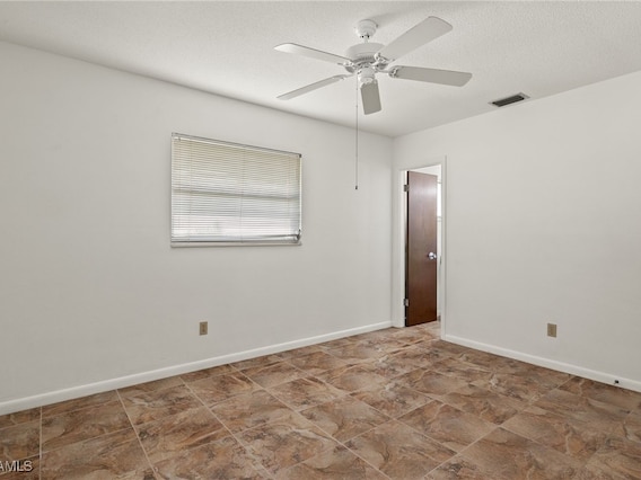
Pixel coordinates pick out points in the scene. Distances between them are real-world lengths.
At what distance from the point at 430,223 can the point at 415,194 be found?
506mm

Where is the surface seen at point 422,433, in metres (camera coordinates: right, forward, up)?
(0.61, 2.27, -1.16)

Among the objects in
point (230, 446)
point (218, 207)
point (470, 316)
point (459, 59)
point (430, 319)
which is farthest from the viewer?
point (430, 319)

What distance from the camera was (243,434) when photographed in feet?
7.35

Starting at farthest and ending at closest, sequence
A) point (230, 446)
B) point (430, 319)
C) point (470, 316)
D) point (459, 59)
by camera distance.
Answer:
point (430, 319)
point (470, 316)
point (459, 59)
point (230, 446)

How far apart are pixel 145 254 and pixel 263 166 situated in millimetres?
1356

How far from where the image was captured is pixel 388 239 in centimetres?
482

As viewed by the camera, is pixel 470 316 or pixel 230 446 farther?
pixel 470 316

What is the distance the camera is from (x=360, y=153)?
4487mm

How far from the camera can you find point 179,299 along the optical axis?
3.17m

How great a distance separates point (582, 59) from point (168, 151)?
3.17 metres

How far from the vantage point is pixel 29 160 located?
2509 mm

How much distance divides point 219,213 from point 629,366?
11.6ft

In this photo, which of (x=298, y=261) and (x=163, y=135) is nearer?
(x=163, y=135)

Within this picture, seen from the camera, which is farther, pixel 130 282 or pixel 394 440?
pixel 130 282

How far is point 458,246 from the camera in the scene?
13.5ft

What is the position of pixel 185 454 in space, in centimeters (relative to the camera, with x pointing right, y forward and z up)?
(-73, 203, -116)

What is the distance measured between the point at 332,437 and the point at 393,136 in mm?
3666

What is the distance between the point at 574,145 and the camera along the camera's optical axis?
10.6 feet

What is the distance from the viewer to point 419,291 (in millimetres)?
4982

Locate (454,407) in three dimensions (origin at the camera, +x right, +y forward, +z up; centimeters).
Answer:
(92, 261, -115)

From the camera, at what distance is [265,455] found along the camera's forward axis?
2.03 metres

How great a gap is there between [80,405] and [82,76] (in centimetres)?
233
